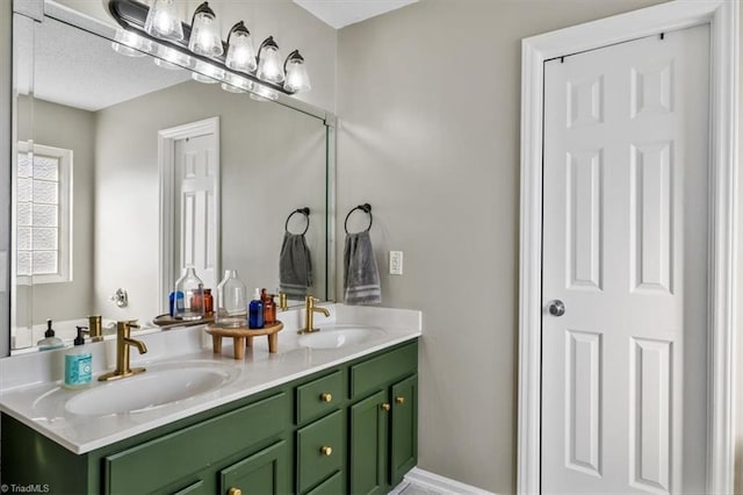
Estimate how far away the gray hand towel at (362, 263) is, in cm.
233.2
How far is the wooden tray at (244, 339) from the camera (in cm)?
168.3
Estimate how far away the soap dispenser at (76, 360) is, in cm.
133.9
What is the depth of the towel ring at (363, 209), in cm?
245.1
